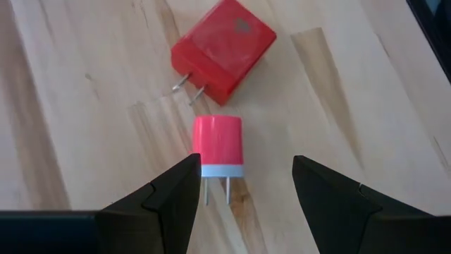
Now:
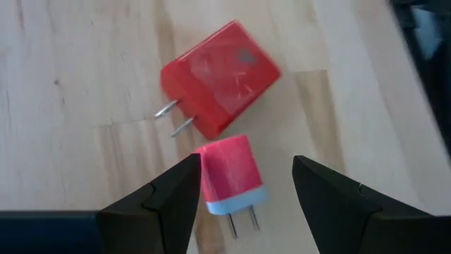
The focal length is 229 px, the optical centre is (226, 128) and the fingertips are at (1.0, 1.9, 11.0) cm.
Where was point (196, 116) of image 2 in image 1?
[206, 85]
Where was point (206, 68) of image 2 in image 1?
[208, 42]
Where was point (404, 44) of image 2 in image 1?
out of view
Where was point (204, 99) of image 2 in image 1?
[211, 68]
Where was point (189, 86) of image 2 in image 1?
[196, 60]
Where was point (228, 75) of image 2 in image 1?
[228, 44]
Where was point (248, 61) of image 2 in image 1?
[244, 29]
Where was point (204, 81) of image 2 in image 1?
[208, 53]
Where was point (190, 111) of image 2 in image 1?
[200, 82]
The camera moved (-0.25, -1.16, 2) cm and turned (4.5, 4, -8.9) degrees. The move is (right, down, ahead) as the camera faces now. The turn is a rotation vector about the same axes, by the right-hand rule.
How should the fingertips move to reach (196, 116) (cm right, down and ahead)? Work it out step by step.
Same point in image 1: (206, 85)
Lens distortion: small
Corrected for the turn = (206, 85) rotated by (-4.5, -4, 8.9) degrees = (196, 99)
Disparity in y = 99 - 116 = -17 px
Pixels from centre = 99 - 128 = -29 px
Depth = (focal length * move down - pixels from centre * move ahead) / disparity = (229 * (-1.16) - (-29) * 2) / (-17) = (-265.64 - (-58)) / (-17) = -207.64 / (-17) = 12.2 cm
Right of the camera = (x - centre x) * depth / focal length = (196 - 226) * 12.2 / 229 = -1.6 cm
Down from the camera = (y - centre y) * depth / focal length = (116 - 128) * 12.2 / 229 = -0.6 cm
Offset = (right, down, depth) - fingertips = (-1.6, -0.6, 12.2) - (1.0, 1.9, 11.0) = (-2.6, -2.5, 1.2) cm
Between the fingers? no
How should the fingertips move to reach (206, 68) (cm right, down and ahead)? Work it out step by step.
Same point in image 1: (208, 42)
Lens distortion: small
Corrected for the turn = (208, 42) rotated by (-4.5, -4, 8.9) degrees = (204, 59)
Disparity in y = 59 - 68 = -9 px, too small to triangulate
Depth ≈ 12.1 cm
Right of the camera = (x - centre x) * depth / focal length = (206 - 226) * 12.1 / 229 = -1.1 cm
Down from the camera = (y - centre y) * depth / focal length = (68 - 128) * 12.1 / 229 = -3.2 cm
Offset = (right, down, depth) - fingertips = (-1.1, -3.2, 12.1) - (1.0, 1.9, 11.0) = (-2.1, -5.1, 1.1) cm
Between the fingers? no
